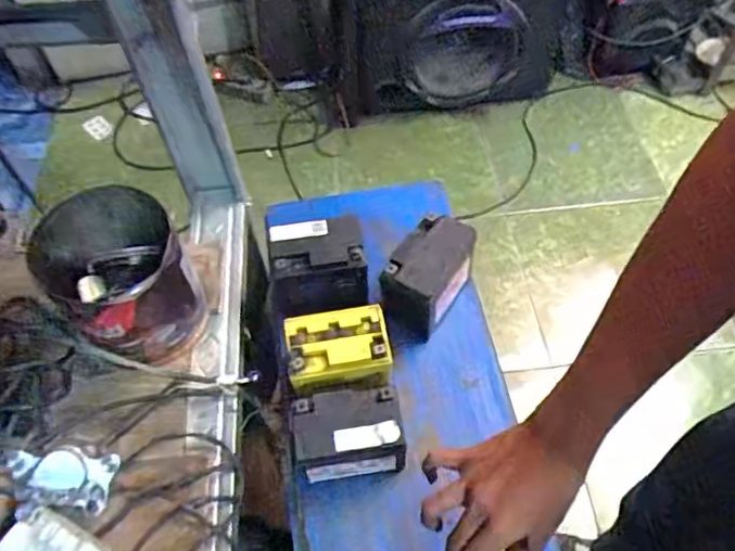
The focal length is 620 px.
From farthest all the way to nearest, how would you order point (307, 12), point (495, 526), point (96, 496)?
1. point (307, 12)
2. point (96, 496)
3. point (495, 526)

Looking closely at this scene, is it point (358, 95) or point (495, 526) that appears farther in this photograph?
point (358, 95)

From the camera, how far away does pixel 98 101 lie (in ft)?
5.415

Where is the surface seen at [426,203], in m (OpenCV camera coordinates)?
(0.079, -0.098, 0.838)

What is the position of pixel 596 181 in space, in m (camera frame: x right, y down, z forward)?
(0.543, -0.223, 1.467)

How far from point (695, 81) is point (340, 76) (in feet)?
2.992

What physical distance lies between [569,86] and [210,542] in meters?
1.407

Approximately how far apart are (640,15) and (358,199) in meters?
1.034

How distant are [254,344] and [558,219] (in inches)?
32.53

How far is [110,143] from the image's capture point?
1566mm

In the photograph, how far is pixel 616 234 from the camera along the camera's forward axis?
138.5 cm

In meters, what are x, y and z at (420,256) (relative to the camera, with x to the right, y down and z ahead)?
(0.060, -0.022, 0.703)

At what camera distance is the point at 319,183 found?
1538mm

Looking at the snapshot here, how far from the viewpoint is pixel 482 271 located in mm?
1348

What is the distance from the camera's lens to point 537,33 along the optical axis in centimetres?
145.0

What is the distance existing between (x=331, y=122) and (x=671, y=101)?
0.872 meters

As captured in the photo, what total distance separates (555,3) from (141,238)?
3.751 ft

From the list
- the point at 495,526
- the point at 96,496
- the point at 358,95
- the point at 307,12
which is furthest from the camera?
the point at 358,95

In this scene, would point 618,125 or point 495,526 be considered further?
point 618,125

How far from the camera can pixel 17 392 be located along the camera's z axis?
25.68 inches

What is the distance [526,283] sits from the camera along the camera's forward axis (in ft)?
4.391

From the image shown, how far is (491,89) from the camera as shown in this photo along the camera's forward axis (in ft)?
5.080

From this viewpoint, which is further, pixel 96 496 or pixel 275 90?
pixel 275 90
